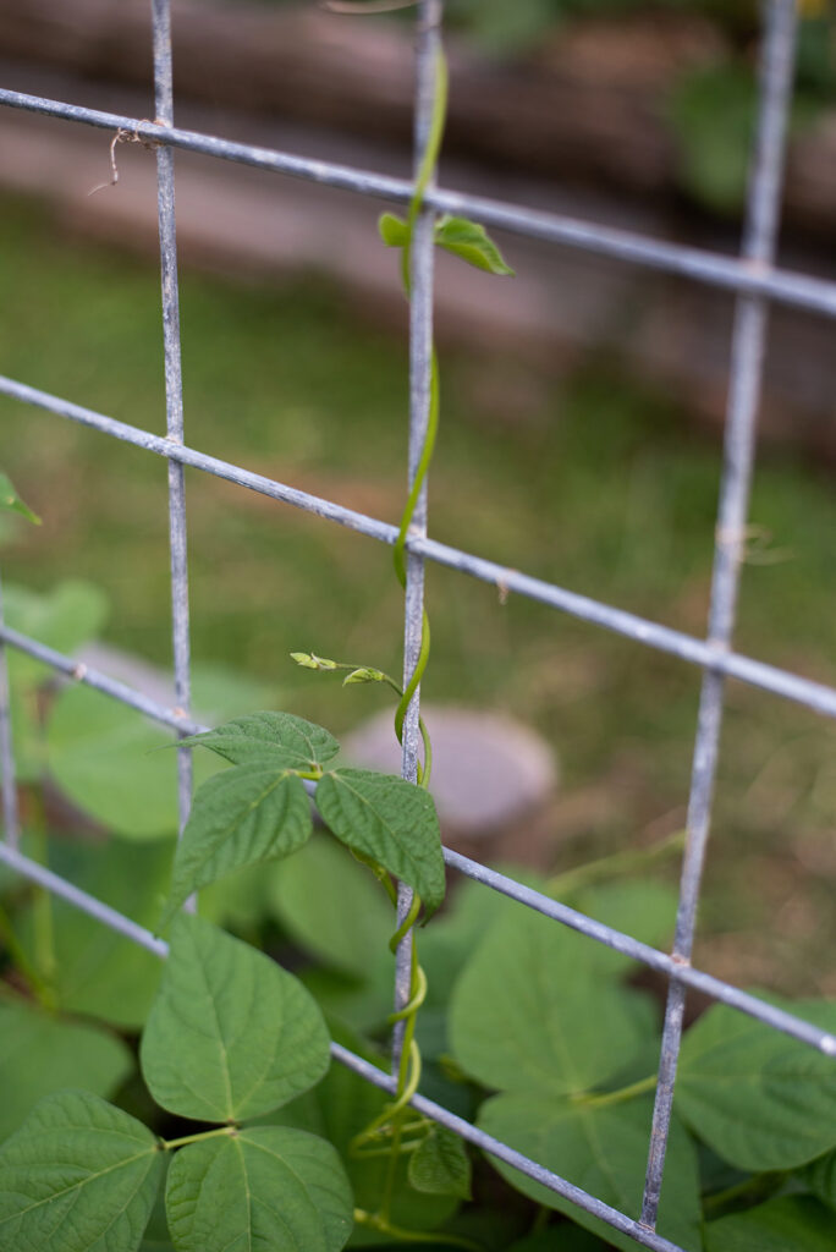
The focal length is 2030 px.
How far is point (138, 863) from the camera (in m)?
0.817
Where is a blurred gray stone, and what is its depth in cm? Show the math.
Pixel: (468, 765)
Opposite edges: (348, 735), (554, 790)
Size in the image = sqrt((554 - 348)**2 + (790 - 735)**2) = 213 px
Real size ~ 11.2 cm
Depth = focal length * real size / size in the image = 2030 * 11.2 / 213 = 106.7 cm
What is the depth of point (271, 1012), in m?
0.618
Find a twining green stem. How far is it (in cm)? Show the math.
Pixel: (412, 688)
Opposite edges: (403, 1233), (438, 58)
Size in the image = sqrt((438 - 403)**2 + (1233 - 58)**2) = 1176 px
Real size ~ 35.4 cm
Depth = focal length * real size / size in the image = 2030 * 35.4 / 1176 = 61.1 cm
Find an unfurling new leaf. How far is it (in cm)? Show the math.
Pixel: (471, 245)
Opposite edges: (438, 221), (512, 273)
Size in the image = sqrt((512 - 438)**2 + (273 - 221)**2) = 90 px
Real size ~ 2.4 cm
Depth = focal length * real size / size in the image = 2030 * 2.4 / 90 = 54.1 cm
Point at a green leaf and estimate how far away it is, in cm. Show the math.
Pixel: (128, 757)
Opposite edges: (59, 784), (249, 686)
Size in the image = sqrt((249 - 59)**2 + (784 - 686)**2) = 214 px
Real size ~ 8.4 cm
Depth = focal length * real size / size in the image = 2030 * 8.4 / 214 = 79.7 cm
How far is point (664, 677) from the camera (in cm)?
140.9
